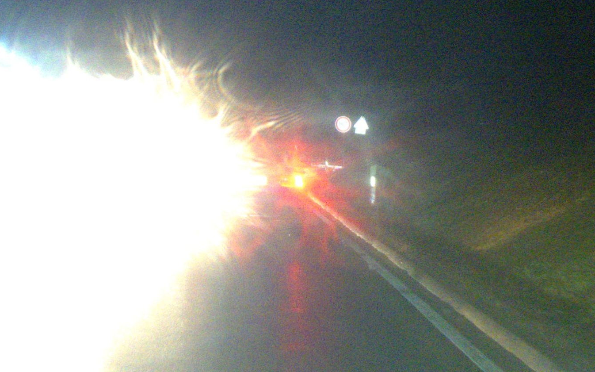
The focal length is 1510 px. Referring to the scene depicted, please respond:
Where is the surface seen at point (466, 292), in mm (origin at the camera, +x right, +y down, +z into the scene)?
(1662, 1040, 14935)

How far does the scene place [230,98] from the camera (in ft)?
73.9

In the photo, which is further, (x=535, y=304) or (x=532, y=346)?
(x=535, y=304)

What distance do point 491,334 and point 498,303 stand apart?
1125 mm

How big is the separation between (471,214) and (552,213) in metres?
5.84

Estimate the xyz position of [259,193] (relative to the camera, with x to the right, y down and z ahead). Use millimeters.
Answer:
(-560, 119, 22527)

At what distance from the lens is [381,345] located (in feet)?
37.0

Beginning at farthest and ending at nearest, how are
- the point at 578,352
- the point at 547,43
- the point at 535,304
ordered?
1. the point at 547,43
2. the point at 535,304
3. the point at 578,352

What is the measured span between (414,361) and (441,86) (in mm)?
46097

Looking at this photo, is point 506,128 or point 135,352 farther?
point 506,128

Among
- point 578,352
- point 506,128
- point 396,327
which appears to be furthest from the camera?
point 506,128

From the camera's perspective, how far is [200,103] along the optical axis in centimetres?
2248

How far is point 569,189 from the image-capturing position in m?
23.6

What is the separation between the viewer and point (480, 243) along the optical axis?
22000 millimetres

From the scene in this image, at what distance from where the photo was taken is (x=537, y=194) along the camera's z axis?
24441 mm

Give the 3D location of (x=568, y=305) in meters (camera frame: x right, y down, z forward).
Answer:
(2.52, 1.10, 14.13)

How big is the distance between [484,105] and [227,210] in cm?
2380

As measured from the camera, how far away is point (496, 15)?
3832 cm

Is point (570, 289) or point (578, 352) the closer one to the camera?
point (578, 352)

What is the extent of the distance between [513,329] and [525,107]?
84.4ft

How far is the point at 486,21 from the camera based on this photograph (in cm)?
3940

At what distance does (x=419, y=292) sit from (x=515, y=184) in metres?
11.3

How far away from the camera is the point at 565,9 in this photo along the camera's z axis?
36.5 m
